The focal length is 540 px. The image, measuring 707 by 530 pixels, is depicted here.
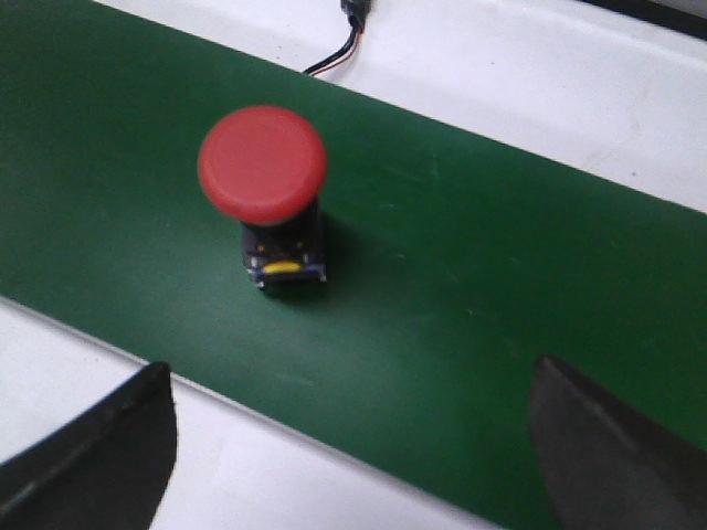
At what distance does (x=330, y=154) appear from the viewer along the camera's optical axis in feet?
0.806

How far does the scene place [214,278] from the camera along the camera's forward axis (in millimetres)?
225

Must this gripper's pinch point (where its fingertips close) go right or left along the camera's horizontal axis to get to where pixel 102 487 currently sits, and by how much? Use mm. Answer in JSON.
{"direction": "left", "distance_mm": 41}

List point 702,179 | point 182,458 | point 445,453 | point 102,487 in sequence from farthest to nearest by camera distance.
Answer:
point 702,179
point 182,458
point 445,453
point 102,487

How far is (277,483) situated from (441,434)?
98mm

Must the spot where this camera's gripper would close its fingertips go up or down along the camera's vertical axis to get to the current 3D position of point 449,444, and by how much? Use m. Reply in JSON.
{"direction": "down", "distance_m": 0.039}

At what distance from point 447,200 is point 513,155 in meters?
0.038

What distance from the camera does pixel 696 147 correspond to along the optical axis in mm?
325

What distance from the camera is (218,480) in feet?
0.854

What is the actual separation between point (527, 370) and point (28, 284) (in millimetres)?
202

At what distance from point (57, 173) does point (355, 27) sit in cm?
20.6

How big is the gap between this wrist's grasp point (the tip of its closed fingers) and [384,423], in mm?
94

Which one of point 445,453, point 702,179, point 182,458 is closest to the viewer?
point 445,453

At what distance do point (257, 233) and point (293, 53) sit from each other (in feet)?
0.654

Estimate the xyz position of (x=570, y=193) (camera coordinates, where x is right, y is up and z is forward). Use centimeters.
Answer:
(9.6, 2.5, 23.8)

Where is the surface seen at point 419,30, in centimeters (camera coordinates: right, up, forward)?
(4.5, 14.6, 35.9)

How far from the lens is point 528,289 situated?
22.3 centimetres

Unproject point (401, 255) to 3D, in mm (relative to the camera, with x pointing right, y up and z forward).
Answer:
(22, -1, 228)

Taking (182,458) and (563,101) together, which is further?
(563,101)

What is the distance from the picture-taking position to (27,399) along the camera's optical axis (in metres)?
0.273

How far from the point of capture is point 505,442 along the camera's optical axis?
0.662ft

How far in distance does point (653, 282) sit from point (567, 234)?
3.8 centimetres

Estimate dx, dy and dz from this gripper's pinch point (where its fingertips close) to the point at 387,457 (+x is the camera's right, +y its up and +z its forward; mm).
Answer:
(11, -43, 84)

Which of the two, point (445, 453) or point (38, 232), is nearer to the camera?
point (445, 453)

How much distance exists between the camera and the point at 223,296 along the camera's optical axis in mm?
222

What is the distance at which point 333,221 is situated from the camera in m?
0.234

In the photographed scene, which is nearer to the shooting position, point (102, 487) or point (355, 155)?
point (102, 487)
